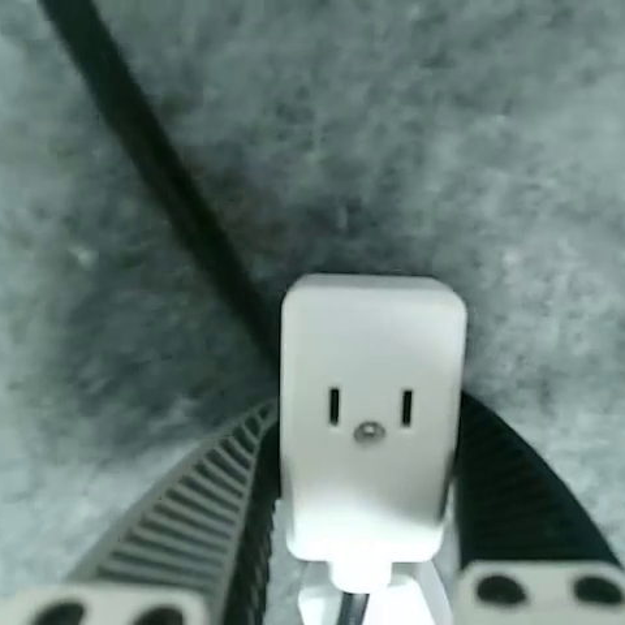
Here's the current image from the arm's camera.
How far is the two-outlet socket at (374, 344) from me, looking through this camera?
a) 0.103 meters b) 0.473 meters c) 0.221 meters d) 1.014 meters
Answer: a
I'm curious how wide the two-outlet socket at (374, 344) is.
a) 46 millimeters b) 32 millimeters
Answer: b
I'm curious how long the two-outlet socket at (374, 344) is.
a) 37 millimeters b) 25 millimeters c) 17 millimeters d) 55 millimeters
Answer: d
